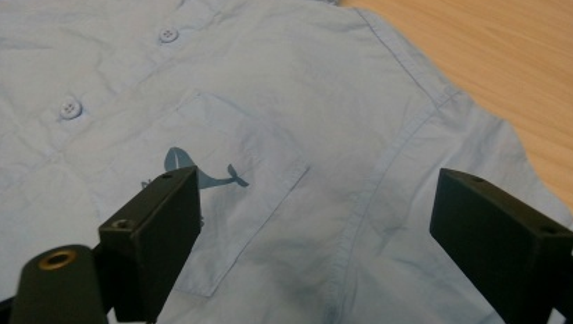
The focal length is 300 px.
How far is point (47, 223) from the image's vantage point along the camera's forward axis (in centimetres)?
14.8

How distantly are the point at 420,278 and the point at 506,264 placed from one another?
0.081 metres

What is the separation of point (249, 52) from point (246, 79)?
0.023 m

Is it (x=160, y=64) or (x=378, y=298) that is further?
(x=160, y=64)

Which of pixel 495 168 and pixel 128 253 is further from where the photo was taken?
pixel 495 168

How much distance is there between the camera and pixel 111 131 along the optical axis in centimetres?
17.1

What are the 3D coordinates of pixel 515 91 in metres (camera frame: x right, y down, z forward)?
(0.148, -0.046, 0.194)

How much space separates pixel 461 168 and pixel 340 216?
76mm

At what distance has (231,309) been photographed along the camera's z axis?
135 mm

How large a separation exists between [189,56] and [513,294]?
0.652 ft

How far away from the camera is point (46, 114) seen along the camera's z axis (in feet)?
0.571

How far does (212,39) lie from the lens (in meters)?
0.203

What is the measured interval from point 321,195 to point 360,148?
37mm

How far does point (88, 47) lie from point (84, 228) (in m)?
0.123

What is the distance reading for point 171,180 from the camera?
8.9 cm

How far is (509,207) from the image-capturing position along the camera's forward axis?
0.071m

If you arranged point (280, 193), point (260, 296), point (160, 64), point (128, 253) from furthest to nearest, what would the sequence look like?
point (160, 64) > point (280, 193) > point (260, 296) > point (128, 253)

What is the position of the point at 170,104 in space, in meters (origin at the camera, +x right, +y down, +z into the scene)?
(-0.069, -0.034, 0.180)

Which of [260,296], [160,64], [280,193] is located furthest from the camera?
[160,64]

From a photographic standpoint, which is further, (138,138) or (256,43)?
(256,43)

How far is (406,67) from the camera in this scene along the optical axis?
19.8cm

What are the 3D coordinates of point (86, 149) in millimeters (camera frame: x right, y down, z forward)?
(-110, -7, 165)

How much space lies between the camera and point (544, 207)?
0.526 feet
